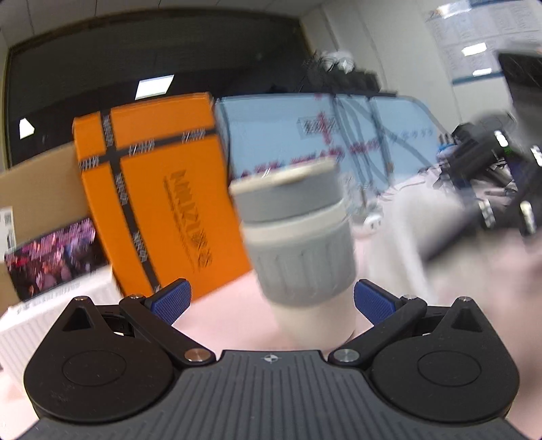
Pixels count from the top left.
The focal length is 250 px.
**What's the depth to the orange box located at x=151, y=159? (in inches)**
It's about 12.1 in away.

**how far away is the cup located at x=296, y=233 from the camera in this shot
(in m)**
Close to 0.159 m.

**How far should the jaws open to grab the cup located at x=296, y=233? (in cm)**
roughly 7.2 cm

